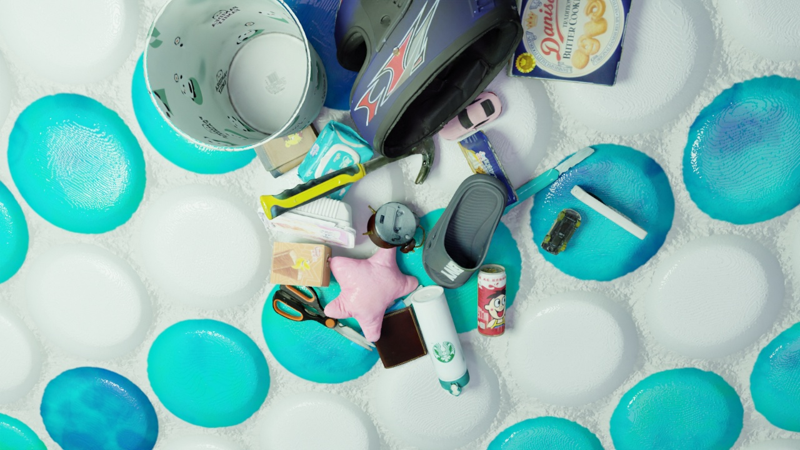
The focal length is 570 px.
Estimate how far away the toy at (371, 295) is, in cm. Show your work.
Edges: (334, 278), (417, 279)
Real span: about 15.6 cm
Apparent span = sqrt((417 - 334)^2 + (279 - 278)^2) = 83 px
Depth = focal length * real span / apparent span = 570 * 15.6 / 83 = 107.1 cm
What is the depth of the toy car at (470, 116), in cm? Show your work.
Edges: (447, 140), (497, 96)
Real span: about 11.8 cm
Apparent span = sqrt((497 - 447)^2 + (140 - 96)^2) = 67 px
Depth = focal length * real span / apparent span = 570 * 11.8 / 67 = 100.4 cm
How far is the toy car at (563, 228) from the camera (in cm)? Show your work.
Edges: (575, 210), (549, 252)
Real span: about 9.2 cm
Apparent span = sqrt((575 - 549)^2 + (252 - 210)^2) = 49 px
Depth = focal length * real span / apparent span = 570 * 9.2 / 49 = 107.0 cm
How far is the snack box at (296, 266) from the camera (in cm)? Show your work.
Edges: (271, 264), (329, 264)
Real span: about 10.9 cm
Apparent span = 329 - 271 = 58 px
Depth = focal length * real span / apparent span = 570 * 10.9 / 58 = 107.1 cm
